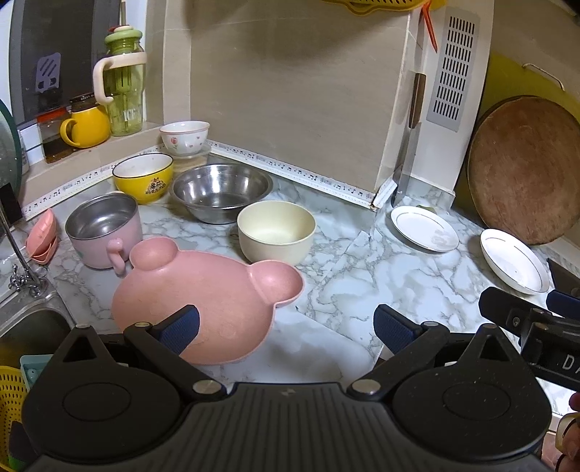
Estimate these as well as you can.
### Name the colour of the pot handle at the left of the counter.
The pot handle is pink.

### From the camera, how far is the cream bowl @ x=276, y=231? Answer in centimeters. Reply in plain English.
Approximately 44.7cm.

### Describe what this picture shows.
A kitchen counter with a marble pattern holds bowls, plates, a pot and a board, with a sink on the left and black gripper parts in the foreground.

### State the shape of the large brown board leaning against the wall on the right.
The brown board is round.

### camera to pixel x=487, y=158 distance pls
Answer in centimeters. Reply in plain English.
I'd say 47.3cm.

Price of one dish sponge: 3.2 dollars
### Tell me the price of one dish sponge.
One dish sponge costs 3.2 dollars.

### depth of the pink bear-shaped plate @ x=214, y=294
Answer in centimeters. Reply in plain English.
Somewhere near 33.0cm.

